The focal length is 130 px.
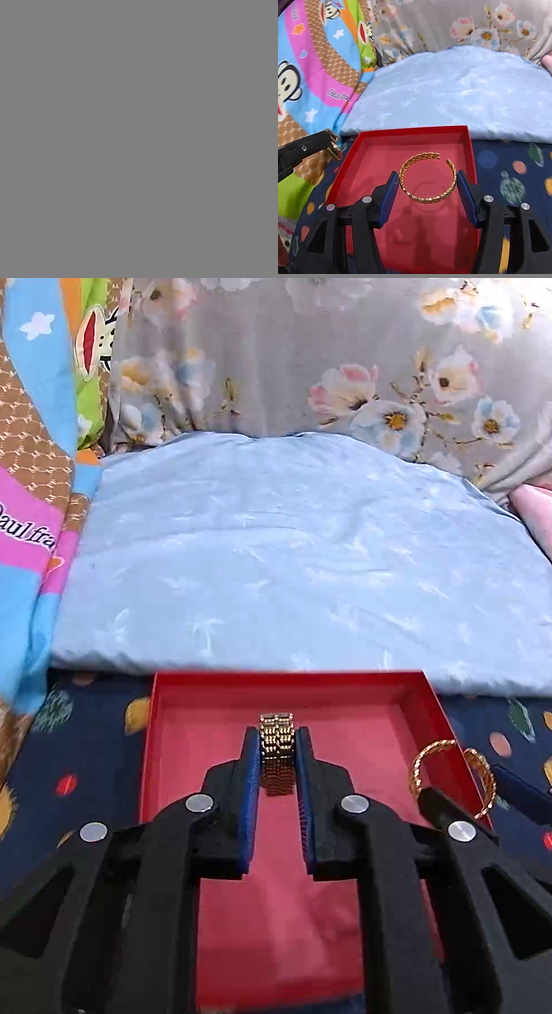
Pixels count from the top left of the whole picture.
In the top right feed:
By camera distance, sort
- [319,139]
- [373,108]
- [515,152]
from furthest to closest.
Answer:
1. [373,108]
2. [515,152]
3. [319,139]

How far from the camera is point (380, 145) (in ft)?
0.99

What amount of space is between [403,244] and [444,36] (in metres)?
1.06

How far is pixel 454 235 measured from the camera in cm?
14.1

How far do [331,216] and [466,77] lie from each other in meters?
0.53

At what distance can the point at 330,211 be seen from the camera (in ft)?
0.18

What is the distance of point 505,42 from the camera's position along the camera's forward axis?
55.6cm

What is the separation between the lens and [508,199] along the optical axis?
154 millimetres

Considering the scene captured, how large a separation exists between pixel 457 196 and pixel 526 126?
21.9 centimetres

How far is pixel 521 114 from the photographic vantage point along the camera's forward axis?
24.0 centimetres

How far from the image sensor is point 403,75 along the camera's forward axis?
1.883ft

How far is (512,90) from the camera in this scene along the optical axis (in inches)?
12.99

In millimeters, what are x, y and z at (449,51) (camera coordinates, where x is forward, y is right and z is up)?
(756, 227, 603)

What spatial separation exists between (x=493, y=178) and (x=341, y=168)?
284 millimetres

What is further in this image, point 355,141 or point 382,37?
point 382,37

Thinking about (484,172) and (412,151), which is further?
(412,151)

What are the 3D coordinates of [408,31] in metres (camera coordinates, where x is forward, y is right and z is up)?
(0.719, -0.072, 0.767)

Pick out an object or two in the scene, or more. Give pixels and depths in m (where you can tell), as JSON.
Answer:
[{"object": "open gold leaf-pattern bangle", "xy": [427, 178]}, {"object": "navy planet-print sheet", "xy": [522, 189], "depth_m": 0.155}, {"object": "floral curtain", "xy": [469, 25]}, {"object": "gold band", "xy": [332, 147]}]
